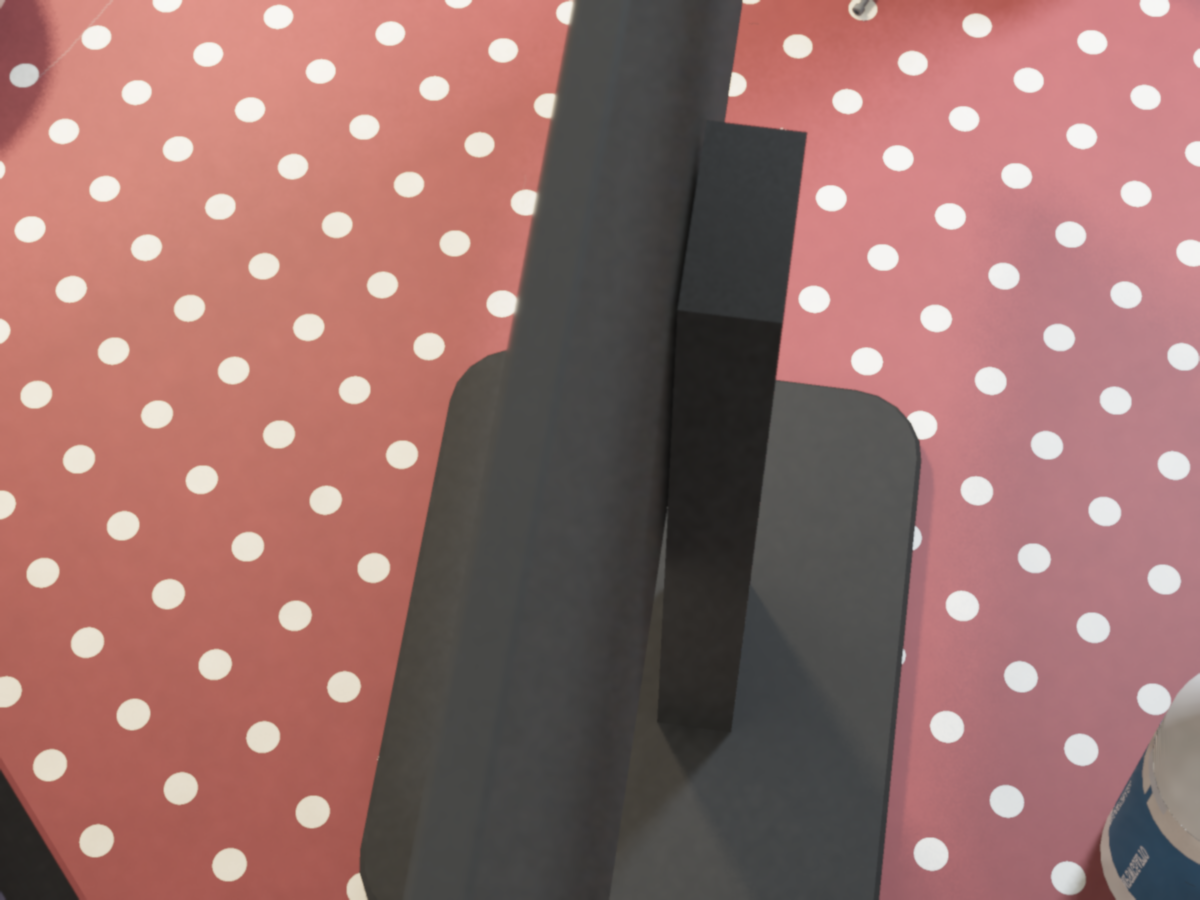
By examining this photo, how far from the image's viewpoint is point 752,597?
0.833 m

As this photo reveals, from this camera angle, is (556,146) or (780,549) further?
(780,549)

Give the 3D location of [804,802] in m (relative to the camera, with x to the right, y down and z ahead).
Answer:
(0.067, 0.116, 0.799)

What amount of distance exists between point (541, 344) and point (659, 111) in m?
0.132

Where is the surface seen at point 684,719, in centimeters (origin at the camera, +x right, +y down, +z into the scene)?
(2.8, 9.0, 80.6)

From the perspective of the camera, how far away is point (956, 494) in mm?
862

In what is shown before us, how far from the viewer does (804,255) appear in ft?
2.981

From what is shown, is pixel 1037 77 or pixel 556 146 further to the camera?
pixel 1037 77

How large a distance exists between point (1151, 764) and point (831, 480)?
0.571 ft

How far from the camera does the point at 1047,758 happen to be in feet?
2.678

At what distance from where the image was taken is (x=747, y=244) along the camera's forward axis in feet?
1.906

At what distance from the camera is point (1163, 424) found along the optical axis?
87.5 centimetres

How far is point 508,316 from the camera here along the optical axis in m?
0.897

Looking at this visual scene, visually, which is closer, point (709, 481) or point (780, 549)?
point (709, 481)

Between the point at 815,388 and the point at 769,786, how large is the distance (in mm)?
152

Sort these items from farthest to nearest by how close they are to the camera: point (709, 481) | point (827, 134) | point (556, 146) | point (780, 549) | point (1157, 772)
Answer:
1. point (827, 134)
2. point (780, 549)
3. point (1157, 772)
4. point (709, 481)
5. point (556, 146)

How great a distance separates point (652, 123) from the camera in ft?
1.375

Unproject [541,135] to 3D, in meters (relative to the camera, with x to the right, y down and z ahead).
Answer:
(-0.023, -0.121, 0.934)

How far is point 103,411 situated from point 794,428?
0.820 ft

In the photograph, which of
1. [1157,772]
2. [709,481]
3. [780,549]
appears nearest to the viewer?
[709,481]

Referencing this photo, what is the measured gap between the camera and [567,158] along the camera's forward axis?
326mm

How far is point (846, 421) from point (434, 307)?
159 millimetres
